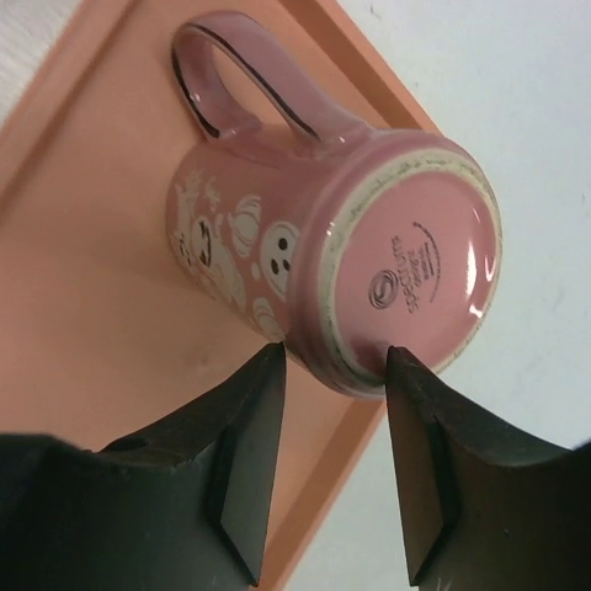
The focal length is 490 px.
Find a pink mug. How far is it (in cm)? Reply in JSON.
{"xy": [349, 234], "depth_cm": 12.6}
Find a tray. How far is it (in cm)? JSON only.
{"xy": [85, 335], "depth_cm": 21.1}
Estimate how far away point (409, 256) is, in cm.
14.3
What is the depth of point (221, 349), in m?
0.250
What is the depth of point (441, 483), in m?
0.070
